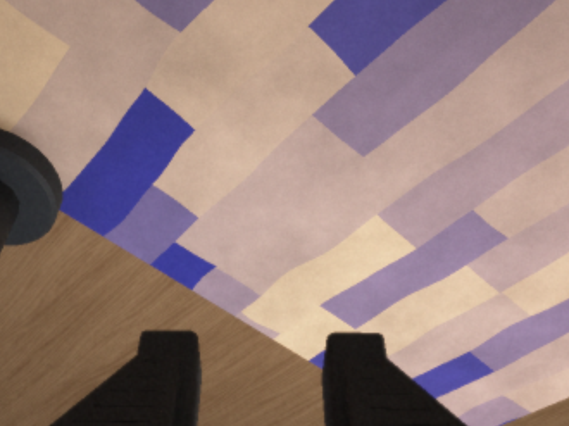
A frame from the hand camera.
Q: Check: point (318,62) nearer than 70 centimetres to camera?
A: yes
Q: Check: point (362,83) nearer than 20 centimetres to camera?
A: no
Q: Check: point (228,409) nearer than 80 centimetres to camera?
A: no
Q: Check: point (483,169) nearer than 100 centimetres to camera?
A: yes
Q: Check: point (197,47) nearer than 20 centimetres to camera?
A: no
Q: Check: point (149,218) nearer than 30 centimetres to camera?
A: no
